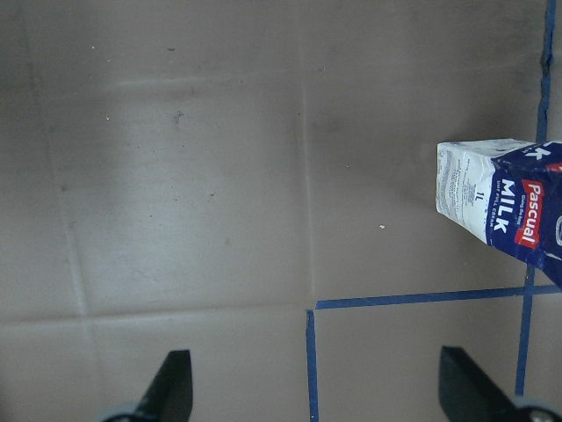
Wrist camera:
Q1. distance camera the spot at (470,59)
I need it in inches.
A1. Looks like 15.1 in.

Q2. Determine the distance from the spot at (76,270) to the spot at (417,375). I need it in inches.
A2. About 15.4 in, straight-line.

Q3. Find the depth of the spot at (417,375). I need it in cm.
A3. About 46.0 cm.

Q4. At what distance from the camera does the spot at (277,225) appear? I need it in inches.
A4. Its depth is about 16.4 in.

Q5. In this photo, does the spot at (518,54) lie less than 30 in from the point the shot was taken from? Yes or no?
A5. yes

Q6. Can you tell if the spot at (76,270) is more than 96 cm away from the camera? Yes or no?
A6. no

